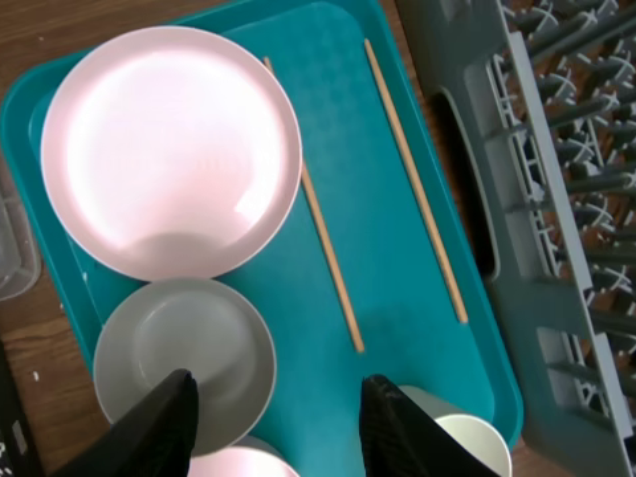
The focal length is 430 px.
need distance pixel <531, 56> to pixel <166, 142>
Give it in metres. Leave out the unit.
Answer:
0.296
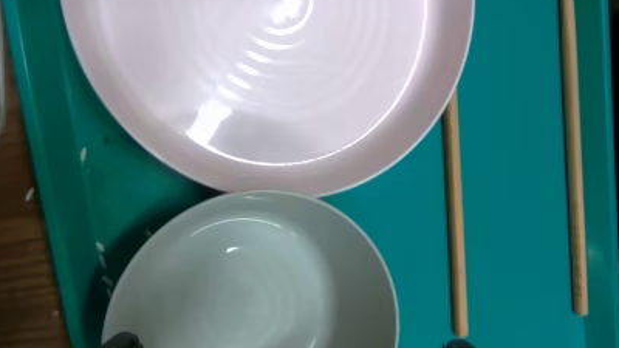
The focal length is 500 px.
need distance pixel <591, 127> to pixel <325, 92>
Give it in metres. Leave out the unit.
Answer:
0.167
